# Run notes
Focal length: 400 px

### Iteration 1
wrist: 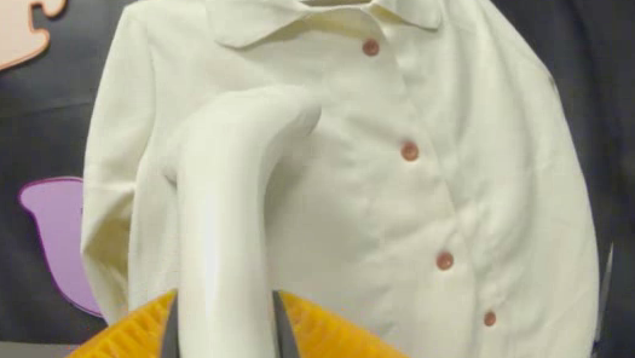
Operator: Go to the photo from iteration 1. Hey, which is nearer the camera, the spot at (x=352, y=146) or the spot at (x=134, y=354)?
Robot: spot at (x=134, y=354)
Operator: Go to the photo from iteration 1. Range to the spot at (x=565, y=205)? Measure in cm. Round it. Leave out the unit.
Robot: 33

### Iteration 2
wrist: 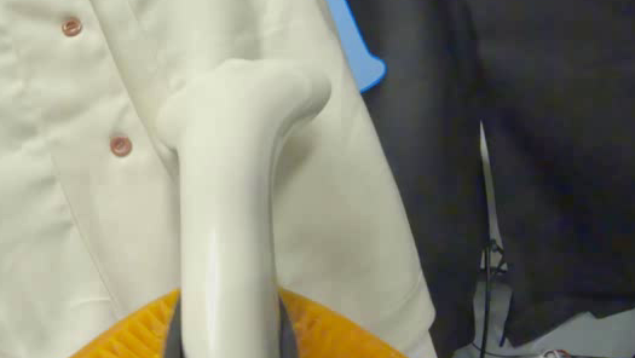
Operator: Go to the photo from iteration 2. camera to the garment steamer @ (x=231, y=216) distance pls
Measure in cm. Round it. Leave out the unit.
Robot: 13
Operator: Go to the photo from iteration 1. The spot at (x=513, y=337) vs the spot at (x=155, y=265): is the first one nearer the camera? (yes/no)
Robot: no

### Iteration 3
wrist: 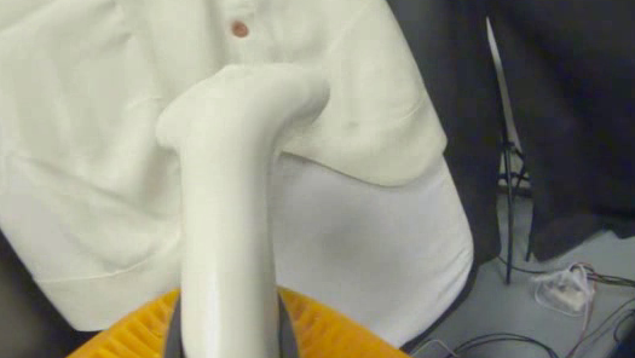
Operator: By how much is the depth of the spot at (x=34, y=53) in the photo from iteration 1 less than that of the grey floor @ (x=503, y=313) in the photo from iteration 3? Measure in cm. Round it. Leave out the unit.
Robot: 76
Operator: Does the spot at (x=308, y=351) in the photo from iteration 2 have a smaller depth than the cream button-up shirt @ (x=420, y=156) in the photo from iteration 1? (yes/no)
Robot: yes
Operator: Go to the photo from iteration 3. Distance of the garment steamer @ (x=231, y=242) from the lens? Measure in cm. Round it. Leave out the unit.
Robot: 12
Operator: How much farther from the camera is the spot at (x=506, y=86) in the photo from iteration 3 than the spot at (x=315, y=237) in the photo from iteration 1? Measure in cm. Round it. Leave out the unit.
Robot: 70
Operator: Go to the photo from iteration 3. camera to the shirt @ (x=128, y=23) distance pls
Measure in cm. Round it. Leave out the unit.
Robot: 27
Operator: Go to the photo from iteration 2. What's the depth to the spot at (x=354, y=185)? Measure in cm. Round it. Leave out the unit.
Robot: 29
